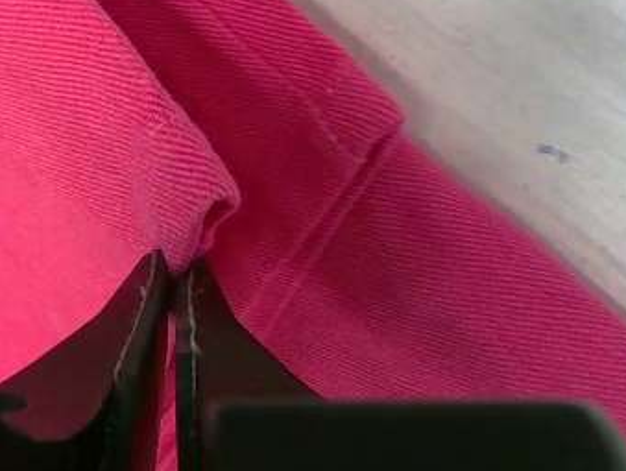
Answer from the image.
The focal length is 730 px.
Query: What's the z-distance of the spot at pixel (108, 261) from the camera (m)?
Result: 0.202 m
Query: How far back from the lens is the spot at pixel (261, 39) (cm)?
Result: 17.8 cm
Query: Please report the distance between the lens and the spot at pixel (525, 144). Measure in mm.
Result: 181 mm
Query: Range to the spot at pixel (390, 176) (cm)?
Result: 18.0 cm
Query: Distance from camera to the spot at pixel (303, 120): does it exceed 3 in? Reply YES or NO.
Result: YES
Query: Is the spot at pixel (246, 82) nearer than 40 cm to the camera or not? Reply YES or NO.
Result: YES
